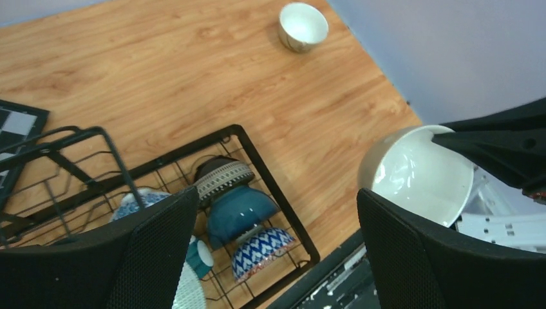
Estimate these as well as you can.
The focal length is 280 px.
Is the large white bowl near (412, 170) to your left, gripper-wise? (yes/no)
no
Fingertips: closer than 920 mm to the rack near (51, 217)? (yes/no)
yes
